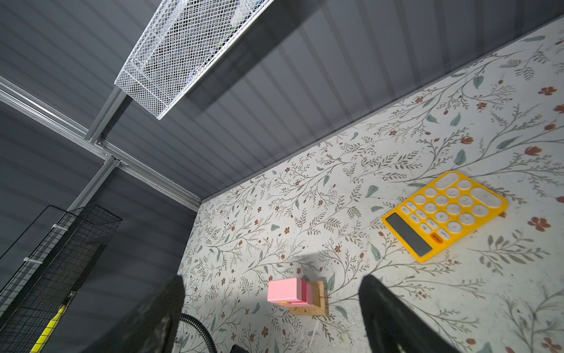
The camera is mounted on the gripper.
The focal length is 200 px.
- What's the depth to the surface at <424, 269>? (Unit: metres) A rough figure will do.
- Its depth is about 0.29 m.
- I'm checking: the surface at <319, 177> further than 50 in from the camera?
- no
